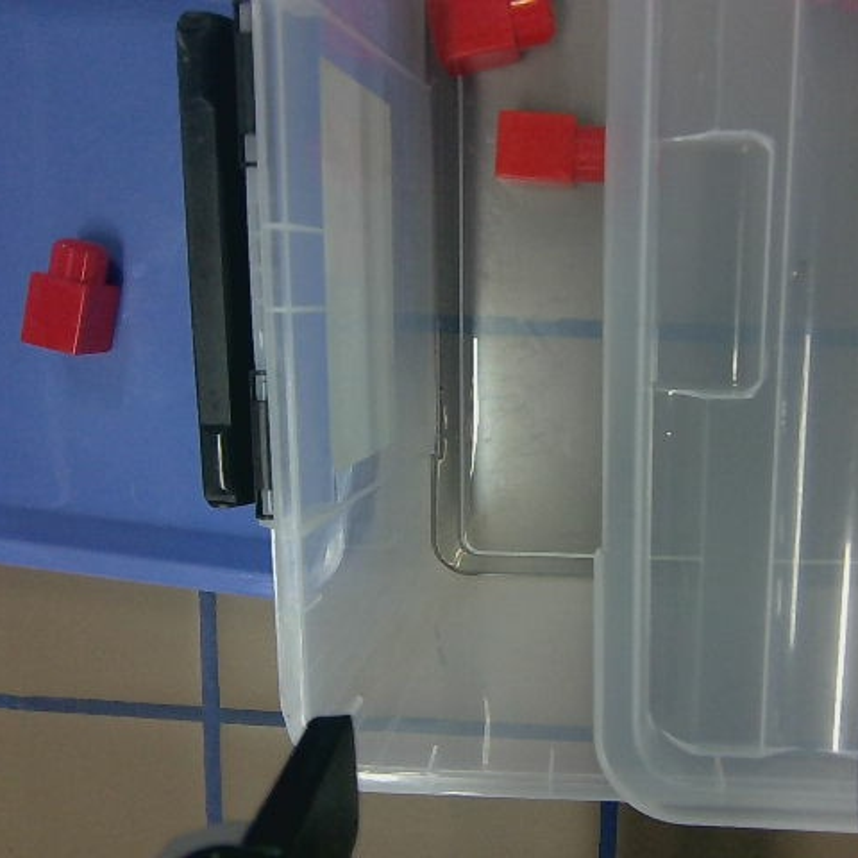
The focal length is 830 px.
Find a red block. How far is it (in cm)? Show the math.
Pixel: (72, 302)
Edge pixels: (64, 352), (82, 241)
Size in pixels = √((82 - 64)² + (352 - 241)²) = 112 px
Actual size ≈ 5.9 cm
Distance = focal length · actual size / size in pixels = 830 · 5.9 / 112 = 43.7 cm
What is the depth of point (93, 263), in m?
0.435
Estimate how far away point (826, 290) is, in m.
0.434
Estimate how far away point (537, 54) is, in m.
0.420
